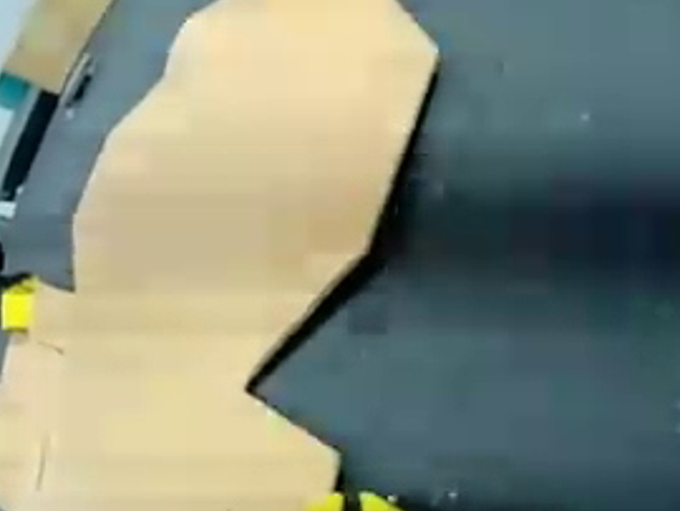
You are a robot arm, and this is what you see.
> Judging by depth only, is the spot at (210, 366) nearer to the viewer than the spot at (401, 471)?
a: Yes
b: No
b
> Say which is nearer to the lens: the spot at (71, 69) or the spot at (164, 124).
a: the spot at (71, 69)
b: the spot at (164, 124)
b
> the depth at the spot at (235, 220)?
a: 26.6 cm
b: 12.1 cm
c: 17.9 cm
c
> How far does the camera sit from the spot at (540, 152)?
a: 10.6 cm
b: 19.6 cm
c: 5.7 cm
a
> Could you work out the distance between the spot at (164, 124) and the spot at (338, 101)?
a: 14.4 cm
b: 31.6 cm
a
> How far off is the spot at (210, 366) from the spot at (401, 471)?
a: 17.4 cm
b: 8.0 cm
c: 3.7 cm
b
